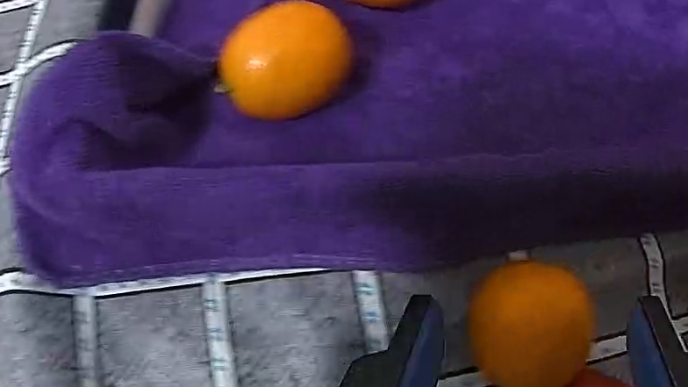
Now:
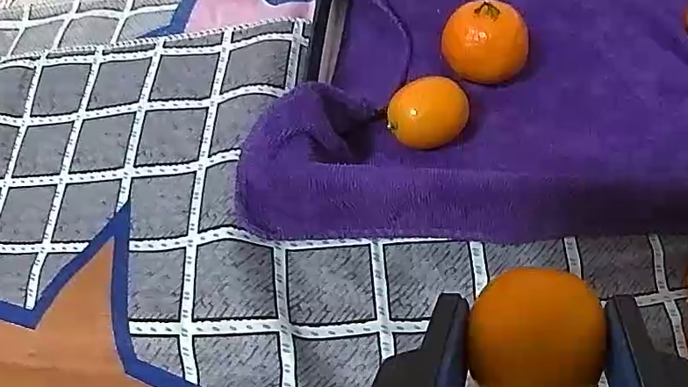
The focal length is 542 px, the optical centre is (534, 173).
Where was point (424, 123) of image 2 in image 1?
[274, 78]
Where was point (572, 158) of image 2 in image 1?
[520, 117]
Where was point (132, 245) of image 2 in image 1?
out of view
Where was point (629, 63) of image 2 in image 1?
out of view
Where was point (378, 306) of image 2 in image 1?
out of view
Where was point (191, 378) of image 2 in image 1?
out of view
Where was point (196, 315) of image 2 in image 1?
out of view
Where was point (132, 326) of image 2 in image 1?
out of view
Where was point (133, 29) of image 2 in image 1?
out of view
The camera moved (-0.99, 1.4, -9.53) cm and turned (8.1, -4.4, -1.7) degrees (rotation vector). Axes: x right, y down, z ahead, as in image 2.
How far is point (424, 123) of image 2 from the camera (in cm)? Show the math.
Match in image 1: (274, 78)
Lens distortion: too large to triangulate
Depth by eye ≈ 22.8 cm
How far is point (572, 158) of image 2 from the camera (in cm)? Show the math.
Match in image 1: (520, 117)
Lens distortion: small
With the camera's turn undone = (520, 117) rotated by (-8.1, 4.4, 1.7) degrees = (562, 194)
Shift in y = 194 - 158 = 36 px
Pixels from centre = 194 - 173 = 21 px
Depth = (focal length × move down - pixels from centre × move ahead) / shift = (542 × 1.4 - 21 × (-9.53)) / 36 = (758.8 - (-200.13)) / 36 = 958.93 / 36 = 26.6 cm
